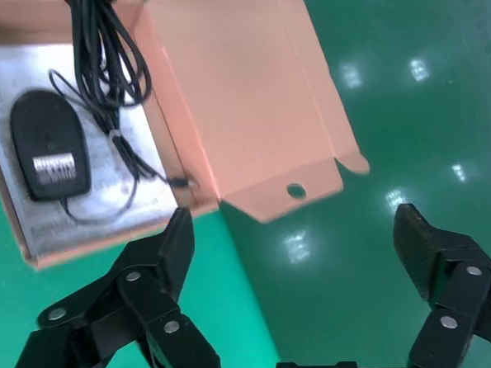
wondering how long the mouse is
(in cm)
11.0 centimetres

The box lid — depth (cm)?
42.3 centimetres

